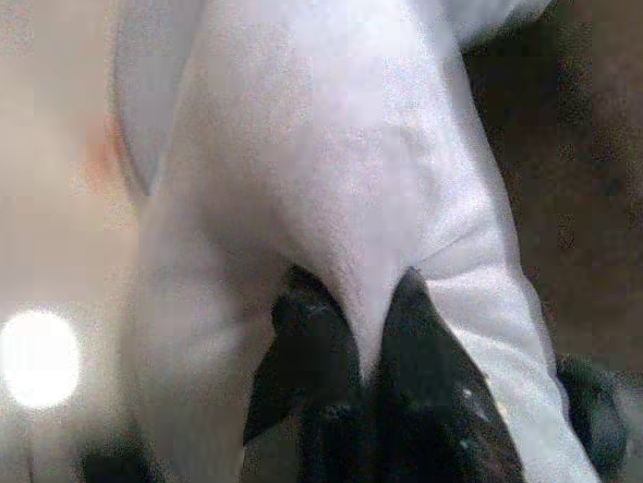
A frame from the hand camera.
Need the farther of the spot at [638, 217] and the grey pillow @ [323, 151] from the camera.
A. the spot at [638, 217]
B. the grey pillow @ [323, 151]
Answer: A
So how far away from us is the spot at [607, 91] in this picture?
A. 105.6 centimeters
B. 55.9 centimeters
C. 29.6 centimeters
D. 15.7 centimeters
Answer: C
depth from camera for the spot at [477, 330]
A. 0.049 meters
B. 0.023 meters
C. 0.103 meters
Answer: C
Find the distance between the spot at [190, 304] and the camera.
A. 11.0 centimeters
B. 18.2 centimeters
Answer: A
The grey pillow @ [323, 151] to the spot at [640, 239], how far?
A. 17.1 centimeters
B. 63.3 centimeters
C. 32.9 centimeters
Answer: C
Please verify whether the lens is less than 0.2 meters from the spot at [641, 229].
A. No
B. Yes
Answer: A
